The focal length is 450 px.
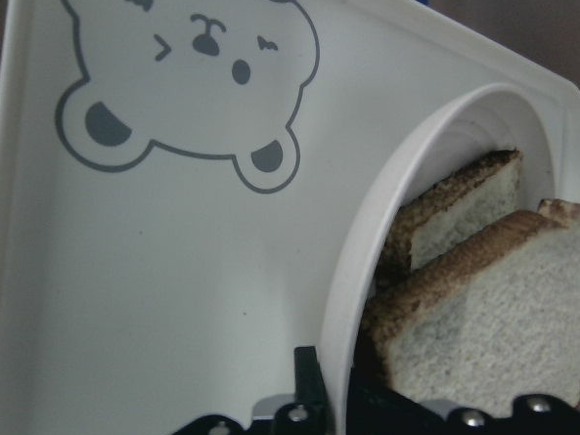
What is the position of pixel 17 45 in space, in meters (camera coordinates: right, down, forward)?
(-0.091, -0.058, 0.151)

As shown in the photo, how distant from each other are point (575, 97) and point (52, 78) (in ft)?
1.098

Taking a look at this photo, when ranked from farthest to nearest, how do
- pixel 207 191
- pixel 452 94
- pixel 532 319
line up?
pixel 452 94, pixel 532 319, pixel 207 191

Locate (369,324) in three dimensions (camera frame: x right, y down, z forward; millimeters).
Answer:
(28, 38, 160)

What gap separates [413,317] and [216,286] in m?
0.080

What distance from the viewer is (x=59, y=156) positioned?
16.0 cm

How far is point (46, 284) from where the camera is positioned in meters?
0.158

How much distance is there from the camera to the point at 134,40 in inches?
6.71

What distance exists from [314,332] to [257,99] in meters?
0.113

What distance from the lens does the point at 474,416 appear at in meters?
0.108

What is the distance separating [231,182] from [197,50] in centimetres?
5.5

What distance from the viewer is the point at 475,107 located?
20.2 centimetres

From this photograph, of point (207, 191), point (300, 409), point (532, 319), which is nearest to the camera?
point (300, 409)

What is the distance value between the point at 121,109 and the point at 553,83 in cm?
28.7

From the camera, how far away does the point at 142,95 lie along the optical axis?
17.3 cm

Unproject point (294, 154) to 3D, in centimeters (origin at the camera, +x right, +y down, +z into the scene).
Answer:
(0.2, -2.9, 20.6)

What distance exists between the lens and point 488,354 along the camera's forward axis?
0.194 meters

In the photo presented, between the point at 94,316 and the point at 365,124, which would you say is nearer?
the point at 94,316

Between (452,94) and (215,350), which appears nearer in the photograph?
(215,350)

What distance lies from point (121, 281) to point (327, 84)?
0.126m

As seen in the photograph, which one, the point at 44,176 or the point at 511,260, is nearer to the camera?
the point at 44,176

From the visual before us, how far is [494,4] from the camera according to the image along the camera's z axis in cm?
28.4

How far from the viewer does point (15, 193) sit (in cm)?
15.2
